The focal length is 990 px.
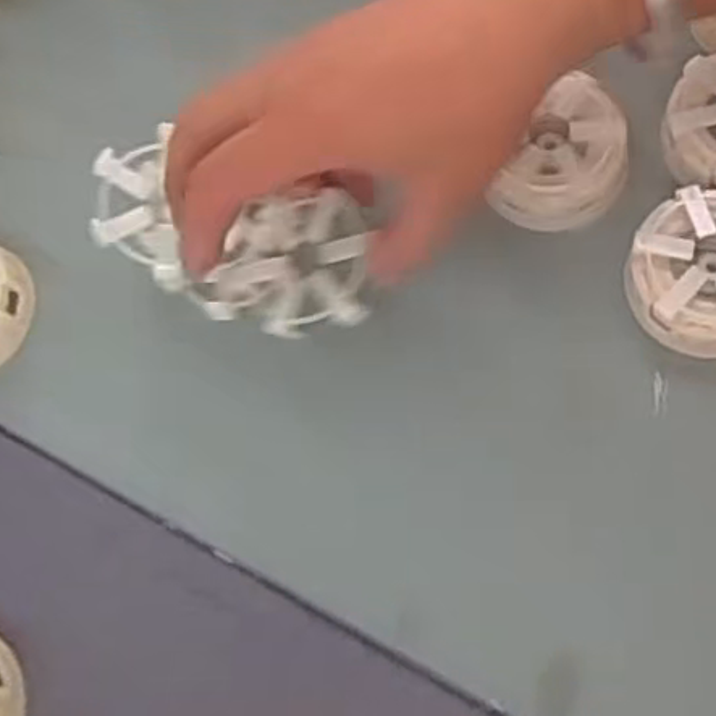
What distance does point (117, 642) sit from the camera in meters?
0.383

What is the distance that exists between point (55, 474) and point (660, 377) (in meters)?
0.238

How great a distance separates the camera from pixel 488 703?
357mm

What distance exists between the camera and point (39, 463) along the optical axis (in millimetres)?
412

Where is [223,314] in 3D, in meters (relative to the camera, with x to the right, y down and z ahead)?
(-0.053, -0.019, 0.412)

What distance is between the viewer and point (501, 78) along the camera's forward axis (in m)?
0.323

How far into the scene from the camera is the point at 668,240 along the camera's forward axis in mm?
360

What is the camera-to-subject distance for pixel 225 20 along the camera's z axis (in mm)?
480

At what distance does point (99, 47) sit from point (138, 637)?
0.267 meters

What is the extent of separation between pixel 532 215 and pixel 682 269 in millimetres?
66

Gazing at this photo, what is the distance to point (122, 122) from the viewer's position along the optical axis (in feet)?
1.525

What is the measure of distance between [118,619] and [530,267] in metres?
0.208

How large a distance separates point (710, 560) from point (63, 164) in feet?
1.051

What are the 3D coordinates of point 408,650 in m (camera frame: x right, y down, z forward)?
(0.019, 0.105, 0.370)

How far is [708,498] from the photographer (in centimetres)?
36.8

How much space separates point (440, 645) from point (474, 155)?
6.95 inches

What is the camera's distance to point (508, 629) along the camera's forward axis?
369mm

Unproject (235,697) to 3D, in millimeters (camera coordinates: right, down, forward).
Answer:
(-42, 119, 371)
